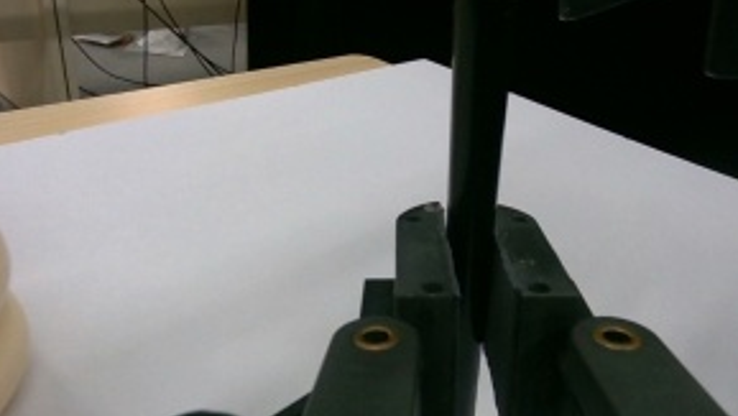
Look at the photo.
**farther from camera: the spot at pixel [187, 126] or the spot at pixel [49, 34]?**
the spot at pixel [49, 34]

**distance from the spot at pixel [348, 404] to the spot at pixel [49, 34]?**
~1.697 meters

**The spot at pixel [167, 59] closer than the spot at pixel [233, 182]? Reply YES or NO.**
NO

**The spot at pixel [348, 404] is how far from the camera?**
~0.060 meters

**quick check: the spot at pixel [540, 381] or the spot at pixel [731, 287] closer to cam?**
the spot at pixel [540, 381]

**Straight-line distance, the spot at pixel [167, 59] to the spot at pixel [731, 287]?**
~1.692 meters

